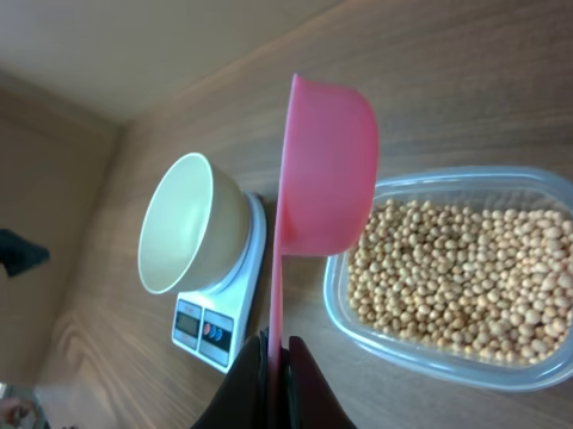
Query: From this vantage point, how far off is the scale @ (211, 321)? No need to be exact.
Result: 468 mm
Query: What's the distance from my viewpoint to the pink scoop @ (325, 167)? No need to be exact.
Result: 130 mm
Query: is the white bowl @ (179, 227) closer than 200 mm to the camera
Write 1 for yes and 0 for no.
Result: 0
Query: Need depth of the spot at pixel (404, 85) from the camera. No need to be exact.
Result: 385 mm
